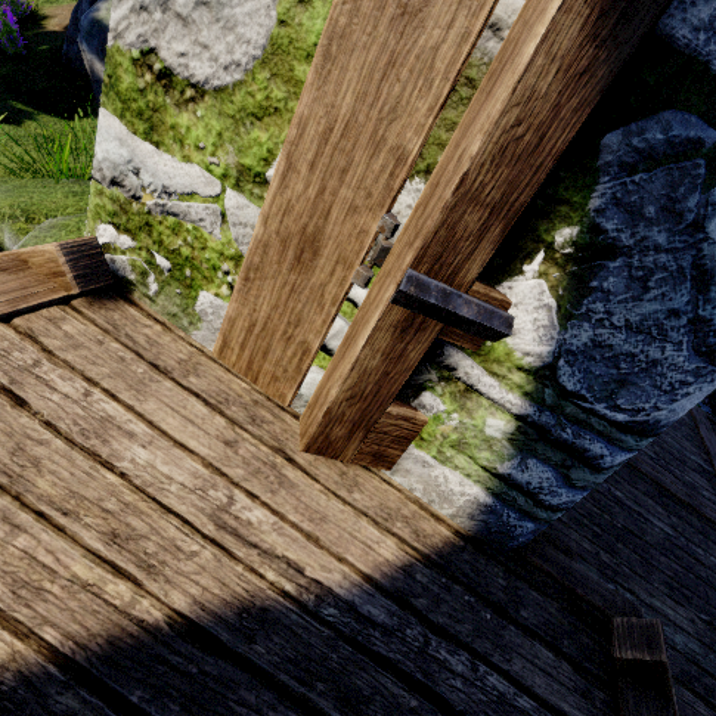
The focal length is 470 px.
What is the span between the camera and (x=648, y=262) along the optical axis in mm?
1344

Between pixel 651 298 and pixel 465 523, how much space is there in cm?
115

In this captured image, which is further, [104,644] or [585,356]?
[585,356]

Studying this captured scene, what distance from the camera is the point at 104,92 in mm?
1902

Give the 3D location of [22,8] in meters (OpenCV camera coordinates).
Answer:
(-5.27, -5.49, 8.51)

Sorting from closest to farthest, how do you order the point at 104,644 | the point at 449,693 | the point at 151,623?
the point at 104,644, the point at 151,623, the point at 449,693

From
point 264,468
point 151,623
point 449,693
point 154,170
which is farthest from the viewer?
point 154,170

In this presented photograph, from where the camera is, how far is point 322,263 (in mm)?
1761

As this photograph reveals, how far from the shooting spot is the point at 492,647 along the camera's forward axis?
1.59 m

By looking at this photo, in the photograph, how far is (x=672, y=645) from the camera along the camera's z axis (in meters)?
2.74

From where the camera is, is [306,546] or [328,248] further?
[328,248]

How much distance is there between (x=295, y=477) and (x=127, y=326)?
3.11 ft

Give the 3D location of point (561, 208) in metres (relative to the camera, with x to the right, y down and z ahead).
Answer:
(0.60, -0.43, 1.39)

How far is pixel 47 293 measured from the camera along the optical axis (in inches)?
77.1

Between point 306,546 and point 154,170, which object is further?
point 154,170

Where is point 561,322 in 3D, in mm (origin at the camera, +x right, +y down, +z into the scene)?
(665, -112, 1504)

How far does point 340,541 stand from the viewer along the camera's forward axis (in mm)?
1670

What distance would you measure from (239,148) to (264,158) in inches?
3.9

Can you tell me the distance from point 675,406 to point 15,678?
1936mm

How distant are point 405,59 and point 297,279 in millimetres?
777

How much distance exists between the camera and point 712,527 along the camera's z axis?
416 cm

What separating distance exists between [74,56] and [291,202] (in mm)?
7738

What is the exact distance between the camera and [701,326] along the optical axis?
1.34 m
